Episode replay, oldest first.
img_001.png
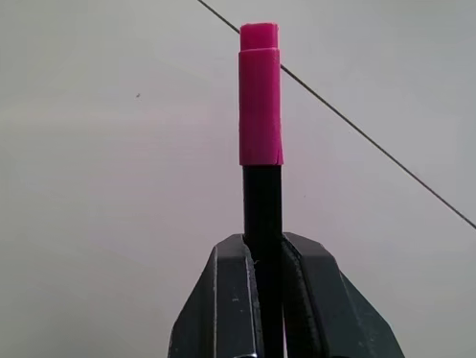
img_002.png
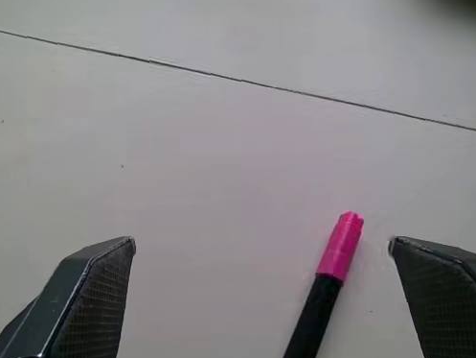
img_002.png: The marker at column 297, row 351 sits 6 inches from the camera.
